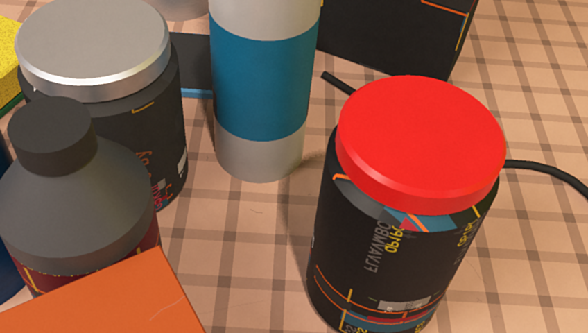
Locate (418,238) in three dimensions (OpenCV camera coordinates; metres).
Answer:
(0.050, 0.029, 0.243)

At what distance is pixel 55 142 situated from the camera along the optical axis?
220 mm

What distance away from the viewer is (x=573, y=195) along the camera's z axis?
403 millimetres

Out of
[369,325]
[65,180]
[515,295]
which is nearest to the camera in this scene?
[65,180]

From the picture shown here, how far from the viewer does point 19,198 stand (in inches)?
9.24

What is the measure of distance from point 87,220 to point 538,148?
32.3 cm

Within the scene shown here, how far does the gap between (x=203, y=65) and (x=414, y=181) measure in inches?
10.32

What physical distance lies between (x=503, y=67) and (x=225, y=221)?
0.879 ft

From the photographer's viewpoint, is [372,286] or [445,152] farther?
[372,286]

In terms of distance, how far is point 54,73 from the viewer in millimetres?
281

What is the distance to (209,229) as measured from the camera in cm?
36.5

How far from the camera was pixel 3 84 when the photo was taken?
1.320 feet

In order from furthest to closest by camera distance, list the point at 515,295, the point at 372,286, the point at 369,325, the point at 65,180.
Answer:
the point at 515,295
the point at 369,325
the point at 372,286
the point at 65,180

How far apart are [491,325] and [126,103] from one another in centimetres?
23.1

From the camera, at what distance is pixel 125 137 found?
308 millimetres

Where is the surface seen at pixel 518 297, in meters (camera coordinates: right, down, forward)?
(0.130, 0.076, 0.350)

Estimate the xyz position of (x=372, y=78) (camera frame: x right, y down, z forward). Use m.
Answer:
(0.061, -0.069, 0.468)

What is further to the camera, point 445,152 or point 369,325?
point 369,325

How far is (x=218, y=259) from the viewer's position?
0.352 meters

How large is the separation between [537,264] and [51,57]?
0.297 meters

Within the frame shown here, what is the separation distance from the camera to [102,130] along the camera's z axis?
0.981 ft

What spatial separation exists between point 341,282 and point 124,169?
11.4cm

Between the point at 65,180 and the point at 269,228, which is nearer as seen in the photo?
the point at 65,180
